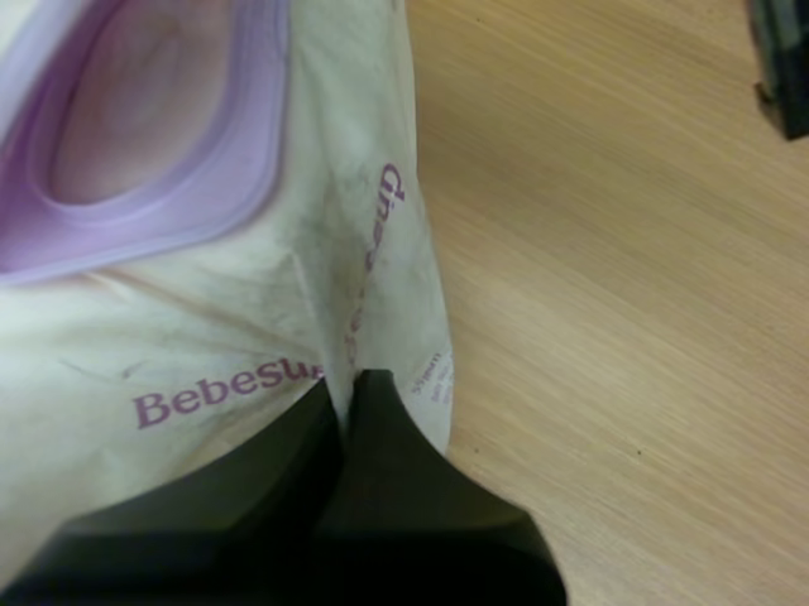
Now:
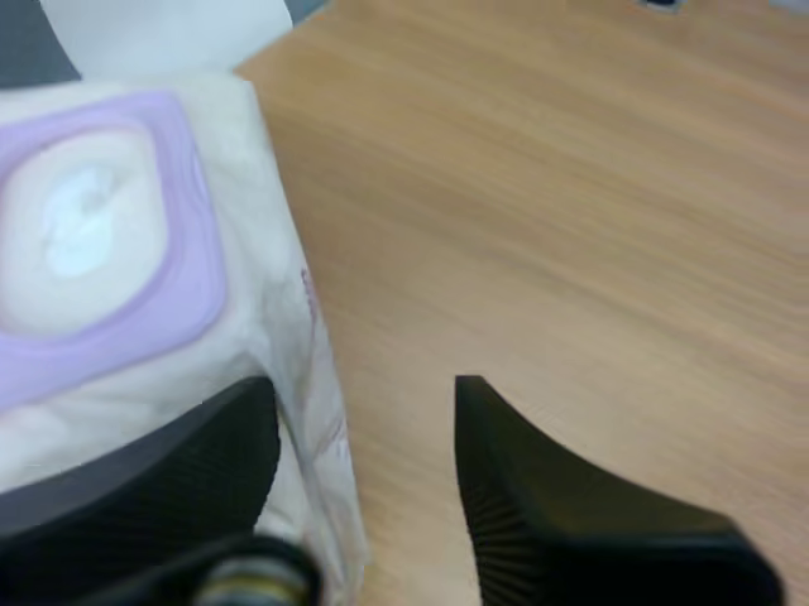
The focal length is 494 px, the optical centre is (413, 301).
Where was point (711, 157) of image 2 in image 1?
out of view
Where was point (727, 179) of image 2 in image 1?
out of view
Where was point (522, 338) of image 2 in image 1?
[665, 269]
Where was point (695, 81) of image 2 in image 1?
out of view
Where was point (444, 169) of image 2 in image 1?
[576, 75]
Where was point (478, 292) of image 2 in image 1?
[615, 213]
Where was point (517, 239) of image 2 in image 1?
[660, 158]
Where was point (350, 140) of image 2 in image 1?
[471, 37]
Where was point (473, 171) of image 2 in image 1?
[609, 79]
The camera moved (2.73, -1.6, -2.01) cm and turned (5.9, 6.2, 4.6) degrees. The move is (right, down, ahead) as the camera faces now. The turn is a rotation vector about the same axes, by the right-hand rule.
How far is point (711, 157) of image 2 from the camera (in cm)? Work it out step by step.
Same point in image 1: out of view, so can't triangulate
Depth ≈ 32.5 cm
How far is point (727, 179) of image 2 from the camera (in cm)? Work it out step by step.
Same point in image 1: out of view, so can't triangulate
Depth ≈ 31.3 cm
